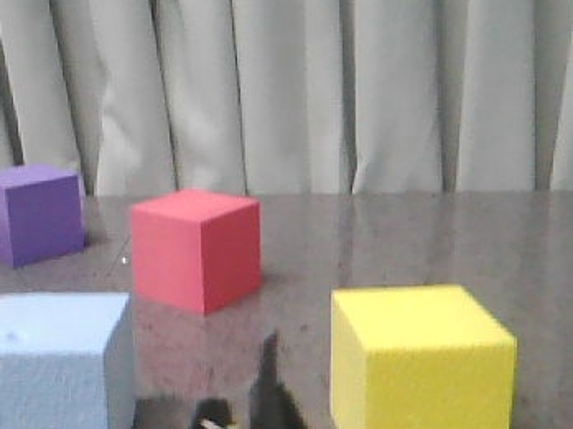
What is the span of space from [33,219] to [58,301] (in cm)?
24.3

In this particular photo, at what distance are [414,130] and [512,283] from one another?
0.26m

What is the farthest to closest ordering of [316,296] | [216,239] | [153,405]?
1. [316,296]
2. [216,239]
3. [153,405]

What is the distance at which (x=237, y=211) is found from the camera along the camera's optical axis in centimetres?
50.8

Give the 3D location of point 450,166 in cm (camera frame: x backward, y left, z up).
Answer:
(-80.3, -15.8, 4.6)

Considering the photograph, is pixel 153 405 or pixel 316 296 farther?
pixel 316 296

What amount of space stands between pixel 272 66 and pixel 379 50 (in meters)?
0.10

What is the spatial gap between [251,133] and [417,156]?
16.0cm

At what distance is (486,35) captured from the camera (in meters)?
0.75

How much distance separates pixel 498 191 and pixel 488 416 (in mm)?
495

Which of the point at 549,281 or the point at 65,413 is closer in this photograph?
the point at 65,413

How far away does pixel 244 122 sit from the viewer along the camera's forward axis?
0.78m

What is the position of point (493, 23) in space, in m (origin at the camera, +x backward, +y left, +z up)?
(-0.745, -0.183, 0.170)

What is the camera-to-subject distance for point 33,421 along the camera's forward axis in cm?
31.4

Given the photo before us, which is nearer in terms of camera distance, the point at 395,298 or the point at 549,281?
the point at 395,298

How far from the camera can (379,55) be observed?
750 mm

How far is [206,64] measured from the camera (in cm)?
75.6

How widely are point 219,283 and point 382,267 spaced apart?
137mm

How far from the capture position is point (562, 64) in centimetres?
77.3

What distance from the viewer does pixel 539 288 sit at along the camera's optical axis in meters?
0.54

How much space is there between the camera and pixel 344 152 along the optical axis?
2.586ft

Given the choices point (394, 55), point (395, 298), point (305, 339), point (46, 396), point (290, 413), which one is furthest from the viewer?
point (394, 55)

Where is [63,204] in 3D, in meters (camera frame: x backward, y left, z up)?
(-0.599, 0.167, 0.007)
